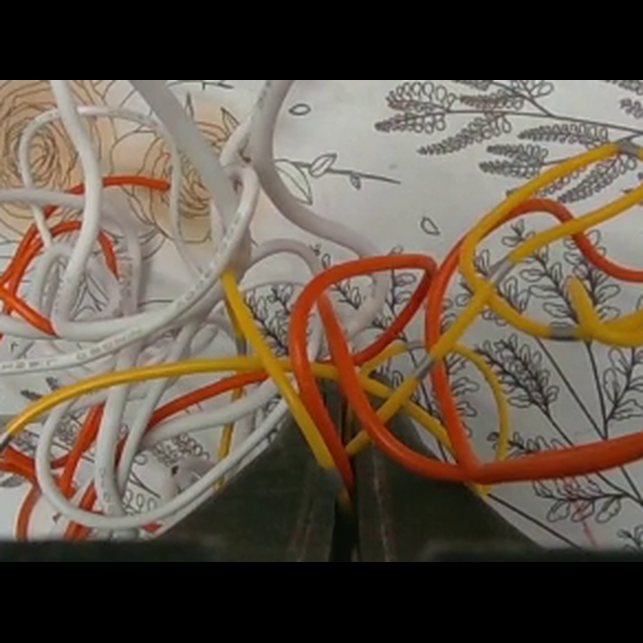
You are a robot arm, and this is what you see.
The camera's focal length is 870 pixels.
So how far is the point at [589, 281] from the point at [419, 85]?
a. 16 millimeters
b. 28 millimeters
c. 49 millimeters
c.
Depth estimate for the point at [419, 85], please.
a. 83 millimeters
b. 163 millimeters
b.
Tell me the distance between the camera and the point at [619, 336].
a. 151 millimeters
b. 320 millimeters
a.
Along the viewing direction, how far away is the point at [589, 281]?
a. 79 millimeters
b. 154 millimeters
b.
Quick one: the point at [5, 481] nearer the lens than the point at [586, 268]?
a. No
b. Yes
a.
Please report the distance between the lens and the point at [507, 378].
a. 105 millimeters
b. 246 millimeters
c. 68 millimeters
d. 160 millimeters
d.
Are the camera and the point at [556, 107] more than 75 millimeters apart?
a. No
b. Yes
b.
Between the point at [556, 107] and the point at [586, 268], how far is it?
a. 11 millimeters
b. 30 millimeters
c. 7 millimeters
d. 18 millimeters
b.
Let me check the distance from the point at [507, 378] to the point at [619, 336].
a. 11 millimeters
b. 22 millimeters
b.
